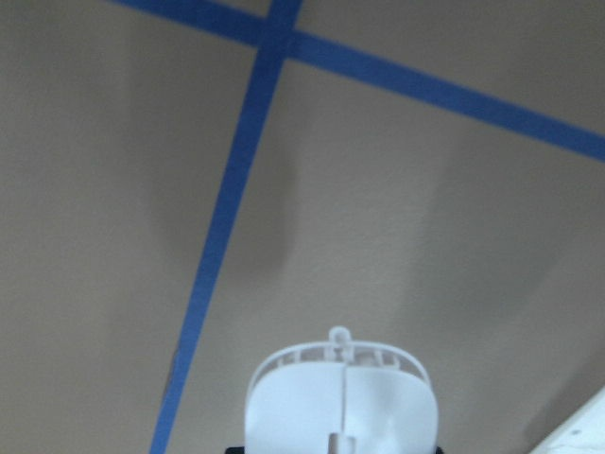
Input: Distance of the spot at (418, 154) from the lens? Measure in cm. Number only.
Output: 18.0
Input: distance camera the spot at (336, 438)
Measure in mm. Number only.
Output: 131
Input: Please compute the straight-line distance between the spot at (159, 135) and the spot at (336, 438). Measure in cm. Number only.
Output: 12.2
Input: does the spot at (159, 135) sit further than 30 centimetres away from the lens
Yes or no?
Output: no
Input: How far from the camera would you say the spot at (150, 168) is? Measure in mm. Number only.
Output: 173
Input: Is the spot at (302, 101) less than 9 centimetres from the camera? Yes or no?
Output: no
